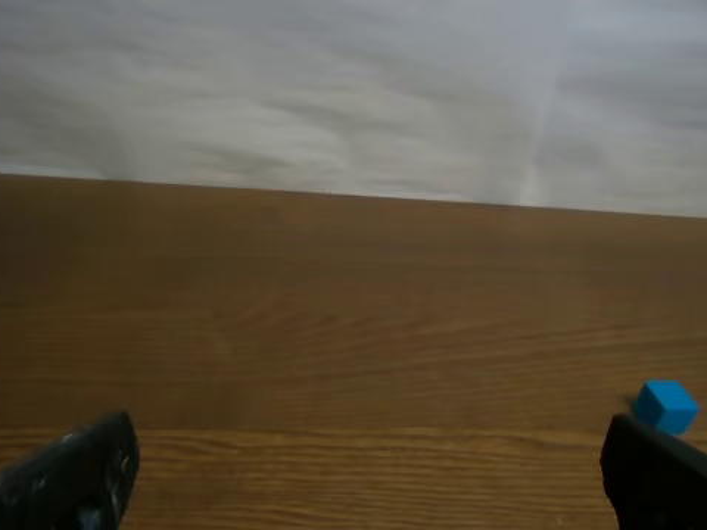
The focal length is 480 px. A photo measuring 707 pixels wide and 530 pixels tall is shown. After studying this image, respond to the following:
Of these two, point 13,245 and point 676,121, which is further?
point 676,121

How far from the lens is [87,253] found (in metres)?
0.468

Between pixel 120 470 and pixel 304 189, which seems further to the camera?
pixel 304 189

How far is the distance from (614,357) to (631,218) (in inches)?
13.22

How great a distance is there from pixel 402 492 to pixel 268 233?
0.328 metres

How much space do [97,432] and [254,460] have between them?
219mm

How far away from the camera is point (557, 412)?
1.108ft

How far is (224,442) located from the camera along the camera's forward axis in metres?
0.299

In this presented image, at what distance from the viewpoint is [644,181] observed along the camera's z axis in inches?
25.42

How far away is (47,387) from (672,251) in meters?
0.657

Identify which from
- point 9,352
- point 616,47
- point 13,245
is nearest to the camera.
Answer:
point 9,352

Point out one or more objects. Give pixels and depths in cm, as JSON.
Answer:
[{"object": "blue cube", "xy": [666, 405], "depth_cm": 31.5}]

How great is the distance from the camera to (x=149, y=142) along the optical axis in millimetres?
597

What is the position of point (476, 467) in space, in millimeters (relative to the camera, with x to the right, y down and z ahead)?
(77, 127, 296)

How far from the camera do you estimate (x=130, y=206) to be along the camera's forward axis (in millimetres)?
562

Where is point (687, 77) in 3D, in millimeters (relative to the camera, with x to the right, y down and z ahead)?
(412, -232, 572)

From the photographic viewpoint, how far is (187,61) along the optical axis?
1.805 ft

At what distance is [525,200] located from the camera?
0.657m
